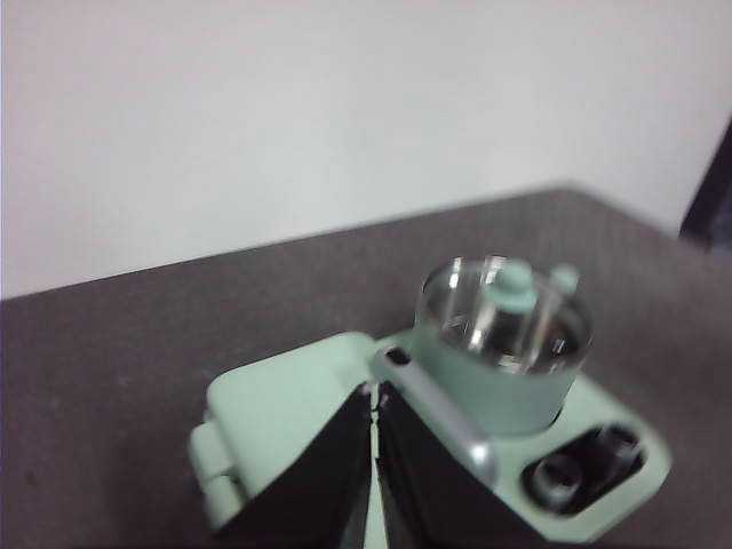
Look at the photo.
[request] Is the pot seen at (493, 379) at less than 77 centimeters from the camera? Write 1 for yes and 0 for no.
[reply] 1
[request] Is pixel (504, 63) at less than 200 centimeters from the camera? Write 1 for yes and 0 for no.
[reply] 1
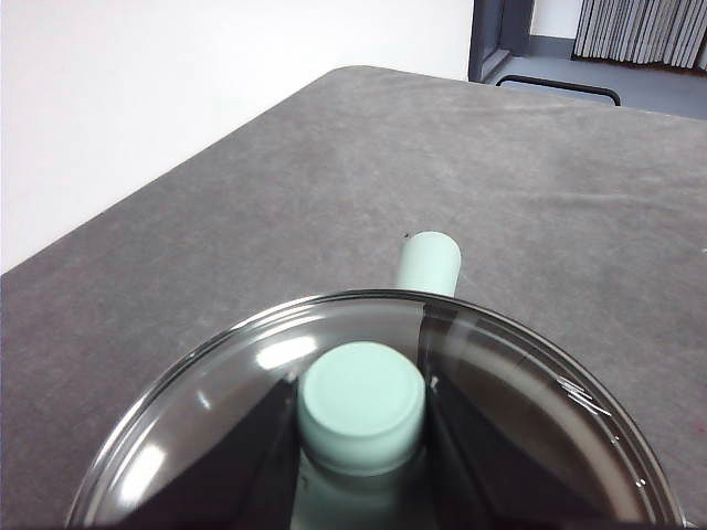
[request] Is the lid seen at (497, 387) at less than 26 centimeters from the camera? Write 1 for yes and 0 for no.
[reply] 1
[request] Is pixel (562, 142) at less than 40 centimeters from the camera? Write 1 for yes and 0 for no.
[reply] 0
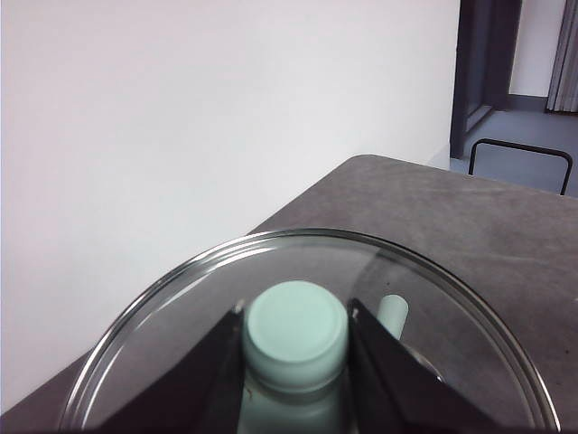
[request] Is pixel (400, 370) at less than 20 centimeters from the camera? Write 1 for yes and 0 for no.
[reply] 1
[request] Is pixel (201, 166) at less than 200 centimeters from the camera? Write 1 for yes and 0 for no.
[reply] 1
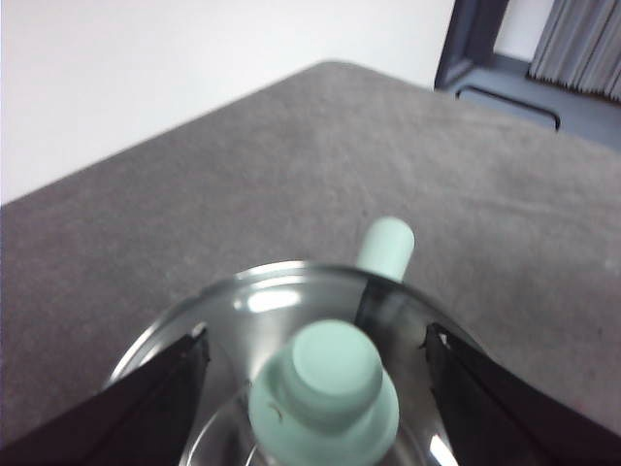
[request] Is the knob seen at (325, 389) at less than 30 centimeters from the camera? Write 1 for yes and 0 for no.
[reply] 1
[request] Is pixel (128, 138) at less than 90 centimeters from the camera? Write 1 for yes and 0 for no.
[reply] 1
